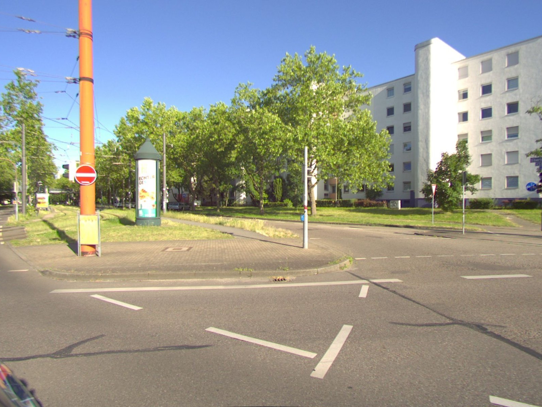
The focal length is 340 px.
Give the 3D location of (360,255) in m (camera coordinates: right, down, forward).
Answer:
(2.68, 1.51, 10.12)

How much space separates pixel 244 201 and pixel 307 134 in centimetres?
4728

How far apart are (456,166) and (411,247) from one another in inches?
935

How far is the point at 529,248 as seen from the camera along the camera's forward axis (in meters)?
11.9

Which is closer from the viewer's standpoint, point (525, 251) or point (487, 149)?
point (525, 251)

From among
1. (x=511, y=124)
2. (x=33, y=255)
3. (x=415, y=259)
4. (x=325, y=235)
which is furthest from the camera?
(x=511, y=124)

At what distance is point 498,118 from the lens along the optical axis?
131 ft

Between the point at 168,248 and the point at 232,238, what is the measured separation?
3.20 metres

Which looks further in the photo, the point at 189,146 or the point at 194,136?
the point at 194,136

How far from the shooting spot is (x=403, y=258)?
31.5 ft

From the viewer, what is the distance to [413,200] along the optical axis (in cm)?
4536

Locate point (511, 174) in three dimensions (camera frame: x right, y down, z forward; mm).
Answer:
(27482, -3191, 38993)

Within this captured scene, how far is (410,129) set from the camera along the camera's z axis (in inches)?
1899

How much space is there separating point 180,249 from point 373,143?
80.7 ft

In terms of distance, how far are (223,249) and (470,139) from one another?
1641 inches

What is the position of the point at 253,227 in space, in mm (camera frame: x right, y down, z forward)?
(-965, 1313, 18898)

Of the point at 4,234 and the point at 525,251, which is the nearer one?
the point at 525,251

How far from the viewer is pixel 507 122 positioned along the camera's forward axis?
39.3 m

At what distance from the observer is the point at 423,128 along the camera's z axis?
4249 cm

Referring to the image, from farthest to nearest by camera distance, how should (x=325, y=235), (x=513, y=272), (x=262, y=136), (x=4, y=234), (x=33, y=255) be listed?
(x=262, y=136) → (x=4, y=234) → (x=325, y=235) → (x=33, y=255) → (x=513, y=272)

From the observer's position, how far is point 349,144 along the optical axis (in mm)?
31460

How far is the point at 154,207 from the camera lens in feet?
68.1

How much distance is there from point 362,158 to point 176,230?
19990mm
